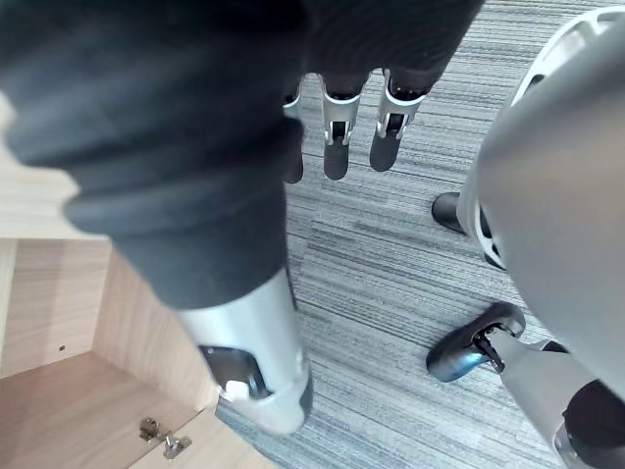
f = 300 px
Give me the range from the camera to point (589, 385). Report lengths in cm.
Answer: Somewhere near 27.3 centimeters.
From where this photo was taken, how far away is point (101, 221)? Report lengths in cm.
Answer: Roughly 4.6 centimeters from the viewpoint.
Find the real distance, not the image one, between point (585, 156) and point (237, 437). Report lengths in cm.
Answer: 76.5 centimeters or so.
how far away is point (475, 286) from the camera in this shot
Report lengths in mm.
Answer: Its depth is about 568 millimeters.
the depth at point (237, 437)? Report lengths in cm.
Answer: Maybe 64.4 centimeters.
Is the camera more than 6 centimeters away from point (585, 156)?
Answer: Yes.
